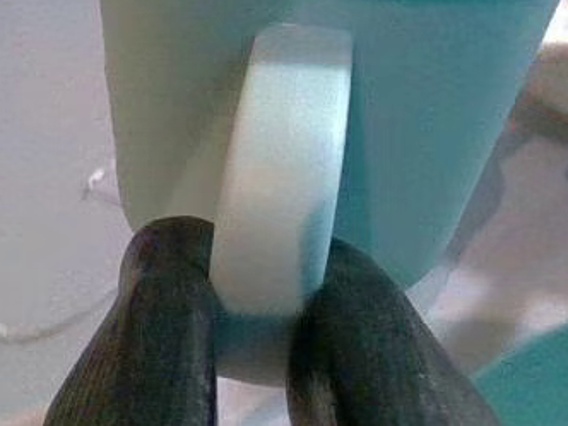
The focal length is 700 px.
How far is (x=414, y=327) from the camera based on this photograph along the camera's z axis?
0.07 m

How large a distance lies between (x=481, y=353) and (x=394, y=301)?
157 millimetres

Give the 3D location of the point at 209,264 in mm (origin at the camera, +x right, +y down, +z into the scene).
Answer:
(-9, 6, 80)

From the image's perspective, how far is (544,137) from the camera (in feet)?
0.95

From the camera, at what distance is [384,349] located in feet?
0.22

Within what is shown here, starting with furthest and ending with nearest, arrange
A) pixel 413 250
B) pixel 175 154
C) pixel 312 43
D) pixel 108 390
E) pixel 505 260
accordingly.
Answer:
1. pixel 505 260
2. pixel 413 250
3. pixel 175 154
4. pixel 312 43
5. pixel 108 390

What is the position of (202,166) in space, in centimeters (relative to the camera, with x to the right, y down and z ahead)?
(-1.3, -0.7, 10.8)

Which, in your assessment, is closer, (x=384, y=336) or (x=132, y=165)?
(x=384, y=336)

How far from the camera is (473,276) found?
24.5 cm

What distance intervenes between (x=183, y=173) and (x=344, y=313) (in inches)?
1.95

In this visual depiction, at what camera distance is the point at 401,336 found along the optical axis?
70 millimetres

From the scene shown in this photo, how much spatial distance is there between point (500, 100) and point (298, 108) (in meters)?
0.05

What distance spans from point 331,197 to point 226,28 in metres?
0.03

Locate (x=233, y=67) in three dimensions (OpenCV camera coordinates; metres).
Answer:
(-0.007, -0.019, 0.092)

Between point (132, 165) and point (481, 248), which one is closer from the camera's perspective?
point (132, 165)

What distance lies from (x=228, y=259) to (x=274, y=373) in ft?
0.06

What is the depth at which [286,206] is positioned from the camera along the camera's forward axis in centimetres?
7.4

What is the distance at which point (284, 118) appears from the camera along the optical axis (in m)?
0.08

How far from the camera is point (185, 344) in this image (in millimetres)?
66

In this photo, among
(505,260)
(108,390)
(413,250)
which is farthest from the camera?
(505,260)

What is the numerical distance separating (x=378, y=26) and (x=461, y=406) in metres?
0.05

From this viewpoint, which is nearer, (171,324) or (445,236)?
(171,324)

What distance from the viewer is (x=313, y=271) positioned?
77 millimetres
